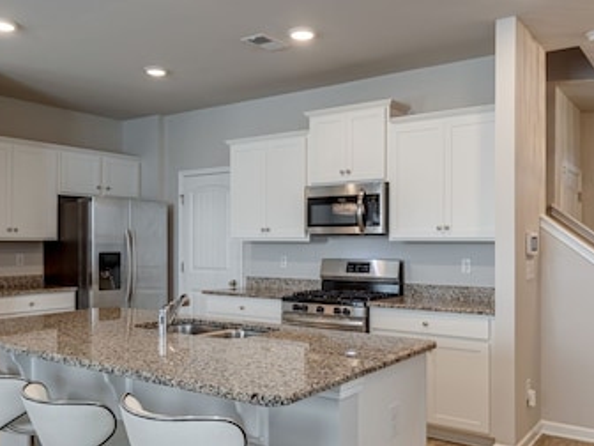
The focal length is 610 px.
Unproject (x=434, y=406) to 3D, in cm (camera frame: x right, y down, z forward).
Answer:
(89, 119, 395)

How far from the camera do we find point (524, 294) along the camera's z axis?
3788 mm

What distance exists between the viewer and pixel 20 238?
17.6ft

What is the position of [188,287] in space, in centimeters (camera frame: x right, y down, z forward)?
(-113, 67, 634)

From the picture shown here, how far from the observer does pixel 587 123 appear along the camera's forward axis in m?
6.20

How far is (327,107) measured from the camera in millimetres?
5310

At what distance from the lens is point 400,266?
478 cm

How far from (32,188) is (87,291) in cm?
103

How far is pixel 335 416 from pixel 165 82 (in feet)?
12.6

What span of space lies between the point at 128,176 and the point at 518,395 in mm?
4478

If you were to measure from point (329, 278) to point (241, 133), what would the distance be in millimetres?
1754

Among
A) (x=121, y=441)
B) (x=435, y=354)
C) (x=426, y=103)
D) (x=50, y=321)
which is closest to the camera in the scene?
(x=121, y=441)

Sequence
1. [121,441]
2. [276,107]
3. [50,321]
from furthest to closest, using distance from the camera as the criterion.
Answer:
1. [276,107]
2. [50,321]
3. [121,441]

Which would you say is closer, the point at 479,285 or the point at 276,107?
the point at 479,285

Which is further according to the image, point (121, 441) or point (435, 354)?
point (435, 354)

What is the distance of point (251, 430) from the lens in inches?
87.9

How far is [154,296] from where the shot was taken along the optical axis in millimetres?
6130

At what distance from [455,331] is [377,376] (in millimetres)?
1790

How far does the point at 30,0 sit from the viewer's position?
3.38 m

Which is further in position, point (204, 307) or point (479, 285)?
point (204, 307)

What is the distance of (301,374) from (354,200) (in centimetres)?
279

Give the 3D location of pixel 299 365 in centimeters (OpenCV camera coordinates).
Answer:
(1, 49, 210)

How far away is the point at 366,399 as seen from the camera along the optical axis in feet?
7.01
